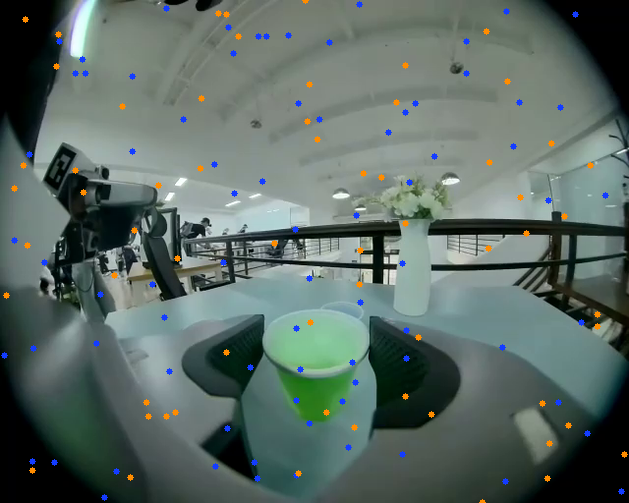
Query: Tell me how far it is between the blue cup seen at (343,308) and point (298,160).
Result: Best guess: 535.8 cm.
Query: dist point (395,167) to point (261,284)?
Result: 588.0 cm or so.
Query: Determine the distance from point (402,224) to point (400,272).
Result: Around 12.4 cm.
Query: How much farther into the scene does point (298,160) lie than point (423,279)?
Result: 432.7 cm.
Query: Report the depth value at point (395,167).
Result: Depth: 464.2 cm.
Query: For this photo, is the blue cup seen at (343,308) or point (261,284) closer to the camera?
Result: I'd say the blue cup seen at (343,308).
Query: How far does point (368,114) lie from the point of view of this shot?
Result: Maybe 260.2 cm.
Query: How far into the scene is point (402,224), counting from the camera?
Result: Roughly 34.1 cm.
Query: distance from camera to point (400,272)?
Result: I'd say 35.2 cm.
